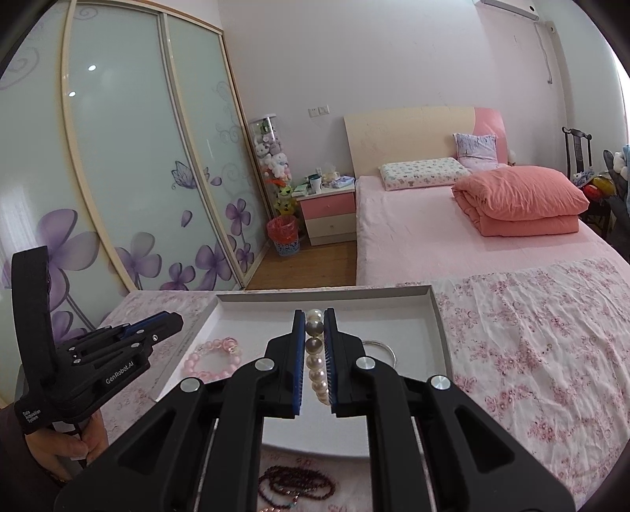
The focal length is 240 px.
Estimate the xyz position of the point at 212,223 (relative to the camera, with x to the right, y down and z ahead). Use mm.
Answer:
(-678, -216, 1500)

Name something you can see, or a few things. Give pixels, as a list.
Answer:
- white pearl bracelet [316, 372]
- dark red bead strand [294, 486]
- pink bead bracelet [212, 357]

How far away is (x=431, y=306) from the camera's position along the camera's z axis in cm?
26.9

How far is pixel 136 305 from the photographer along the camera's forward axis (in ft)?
1.519

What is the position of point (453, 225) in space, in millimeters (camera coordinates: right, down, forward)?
(671, -148, 1037)

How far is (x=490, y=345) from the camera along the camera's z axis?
0.691ft

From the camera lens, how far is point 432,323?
0.255m

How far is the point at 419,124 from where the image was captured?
5.440 feet

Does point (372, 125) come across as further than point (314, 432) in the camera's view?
Yes

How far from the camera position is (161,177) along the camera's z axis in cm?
107.7

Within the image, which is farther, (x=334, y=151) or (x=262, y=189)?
(x=262, y=189)

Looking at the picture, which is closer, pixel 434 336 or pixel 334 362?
pixel 334 362

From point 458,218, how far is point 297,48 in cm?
187.6

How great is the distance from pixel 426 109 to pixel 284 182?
4.542 ft

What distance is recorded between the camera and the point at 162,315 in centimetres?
18.6

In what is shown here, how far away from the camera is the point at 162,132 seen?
104.9 centimetres

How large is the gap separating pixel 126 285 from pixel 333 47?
221.3 centimetres

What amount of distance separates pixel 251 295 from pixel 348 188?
1.603 meters
